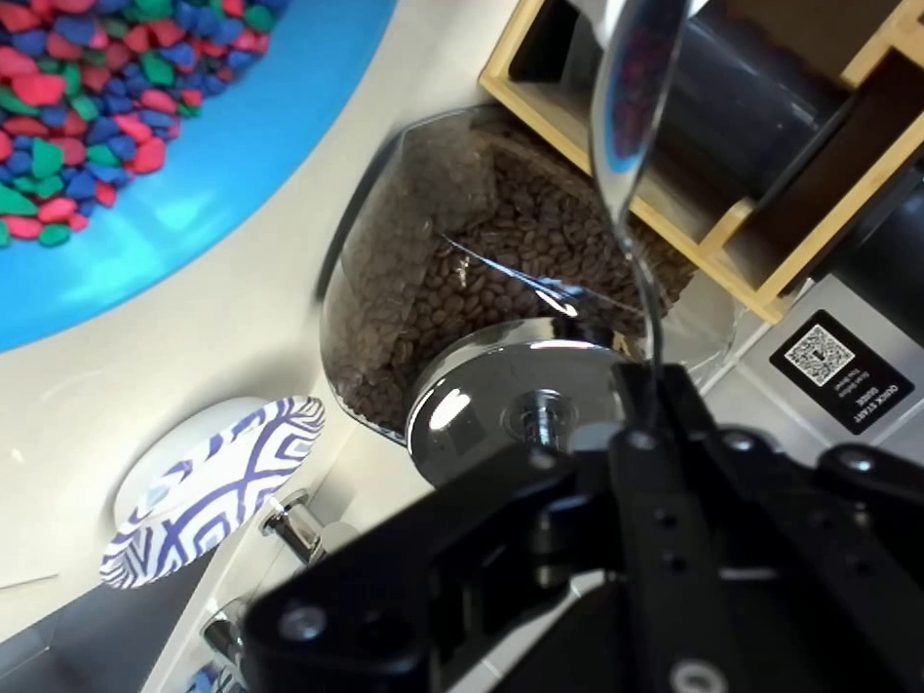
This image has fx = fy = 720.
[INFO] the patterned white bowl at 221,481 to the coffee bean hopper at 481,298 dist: 0.260 metres
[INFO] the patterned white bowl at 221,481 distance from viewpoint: 0.472 metres
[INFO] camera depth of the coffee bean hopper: 0.319 metres
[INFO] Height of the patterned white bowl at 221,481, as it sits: 0.037 metres
